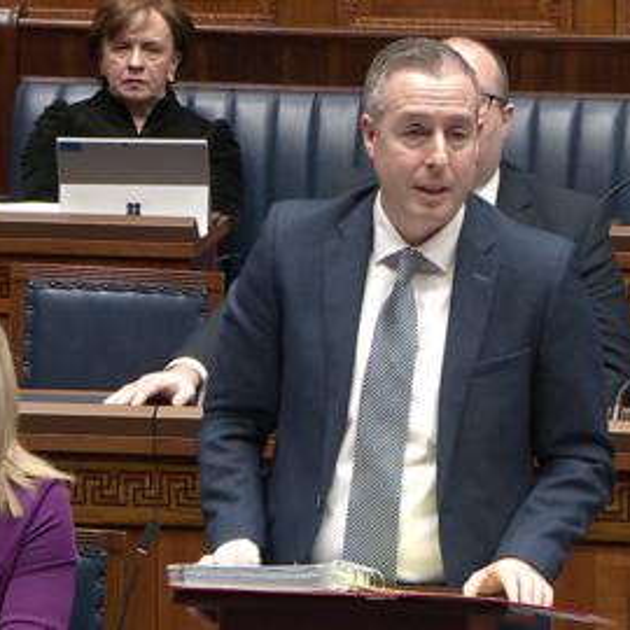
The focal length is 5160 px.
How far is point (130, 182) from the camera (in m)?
11.83
